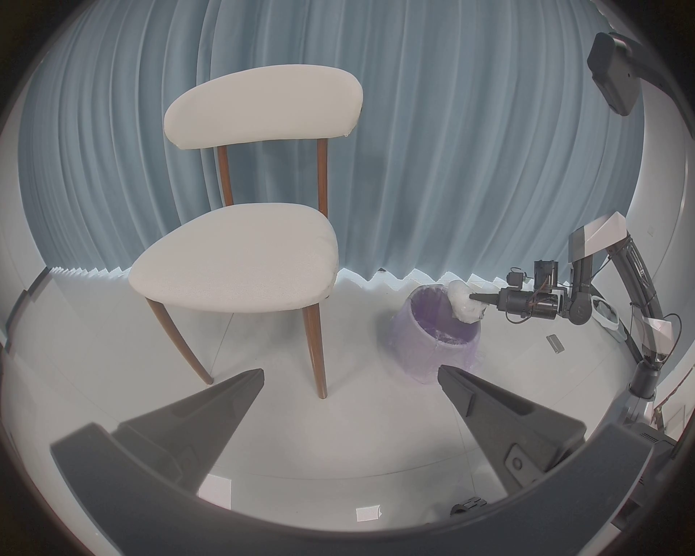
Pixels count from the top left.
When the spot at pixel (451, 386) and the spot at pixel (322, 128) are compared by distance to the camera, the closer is the spot at pixel (451, 386).
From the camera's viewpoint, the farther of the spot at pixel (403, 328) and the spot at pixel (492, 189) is the spot at pixel (492, 189).
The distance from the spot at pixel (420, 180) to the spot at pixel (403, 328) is 52 cm.
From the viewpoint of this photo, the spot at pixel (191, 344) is 55 cm away.
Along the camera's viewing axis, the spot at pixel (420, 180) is 61 cm out.
